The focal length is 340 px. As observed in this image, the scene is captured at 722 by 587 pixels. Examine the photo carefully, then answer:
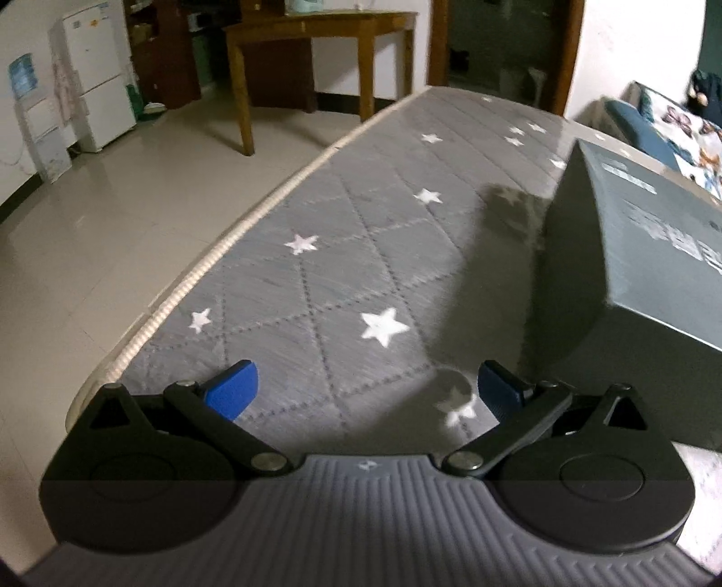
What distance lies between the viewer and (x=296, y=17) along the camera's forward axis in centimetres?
109.8

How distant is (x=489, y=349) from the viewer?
0.172 metres

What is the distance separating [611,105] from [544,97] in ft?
2.641

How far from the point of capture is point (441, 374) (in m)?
0.163

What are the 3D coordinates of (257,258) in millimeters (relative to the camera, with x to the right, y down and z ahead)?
(-74, -16, 218)

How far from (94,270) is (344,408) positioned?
1.602 meters

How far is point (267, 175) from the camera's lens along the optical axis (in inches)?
63.89

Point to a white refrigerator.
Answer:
(97,72)

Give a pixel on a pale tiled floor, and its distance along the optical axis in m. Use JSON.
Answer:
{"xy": [90, 235], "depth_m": 1.332}

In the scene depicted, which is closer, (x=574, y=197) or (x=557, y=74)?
(x=574, y=197)

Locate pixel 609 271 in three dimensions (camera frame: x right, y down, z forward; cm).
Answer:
(9.7, -0.4, 11.0)

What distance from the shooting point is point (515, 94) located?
2.627 meters

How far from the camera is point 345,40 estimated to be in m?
1.800

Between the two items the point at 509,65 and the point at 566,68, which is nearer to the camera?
the point at 566,68

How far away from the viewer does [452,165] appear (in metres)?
0.305

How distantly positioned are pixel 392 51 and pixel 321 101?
0.688 m

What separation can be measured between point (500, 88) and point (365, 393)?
3.497 metres

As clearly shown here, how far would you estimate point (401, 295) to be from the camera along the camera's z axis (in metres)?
0.197

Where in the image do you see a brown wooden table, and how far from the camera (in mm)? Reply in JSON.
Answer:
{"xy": [325, 32], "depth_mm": 1119}

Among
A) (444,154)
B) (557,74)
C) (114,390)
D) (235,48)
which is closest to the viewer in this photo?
(114,390)
